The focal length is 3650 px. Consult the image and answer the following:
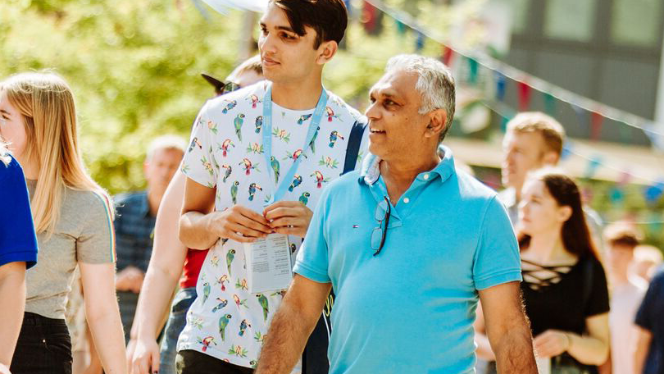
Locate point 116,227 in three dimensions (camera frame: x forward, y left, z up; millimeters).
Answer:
(19785, 1165, -220)

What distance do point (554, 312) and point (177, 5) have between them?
21582 millimetres

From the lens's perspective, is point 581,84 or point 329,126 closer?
point 329,126

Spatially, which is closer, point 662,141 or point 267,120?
point 267,120

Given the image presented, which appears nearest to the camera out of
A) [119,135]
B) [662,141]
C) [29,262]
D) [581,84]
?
[29,262]

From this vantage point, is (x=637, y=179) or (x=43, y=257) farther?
(x=637, y=179)

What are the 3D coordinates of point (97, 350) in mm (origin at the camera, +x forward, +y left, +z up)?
(11601, 744, -520)

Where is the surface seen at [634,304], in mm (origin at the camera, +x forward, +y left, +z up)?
(25467, -2107, -820)

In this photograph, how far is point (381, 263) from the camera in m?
10.3

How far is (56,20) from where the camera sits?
4119 cm

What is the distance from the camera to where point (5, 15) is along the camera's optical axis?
95.2 feet

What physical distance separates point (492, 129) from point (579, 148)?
5.99 metres

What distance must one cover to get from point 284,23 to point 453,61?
2579cm

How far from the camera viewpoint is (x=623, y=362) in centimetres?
2586

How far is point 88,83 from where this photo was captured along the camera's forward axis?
39.2 metres

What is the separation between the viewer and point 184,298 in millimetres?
12566

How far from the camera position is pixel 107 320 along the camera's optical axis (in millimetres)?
11635

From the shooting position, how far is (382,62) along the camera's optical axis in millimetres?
45305

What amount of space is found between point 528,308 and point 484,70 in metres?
20.4

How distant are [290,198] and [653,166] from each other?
197ft

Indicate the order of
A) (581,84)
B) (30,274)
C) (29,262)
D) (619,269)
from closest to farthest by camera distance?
1. (29,262)
2. (30,274)
3. (619,269)
4. (581,84)

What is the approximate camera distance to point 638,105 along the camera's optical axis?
71.9m

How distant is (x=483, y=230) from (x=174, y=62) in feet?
95.7
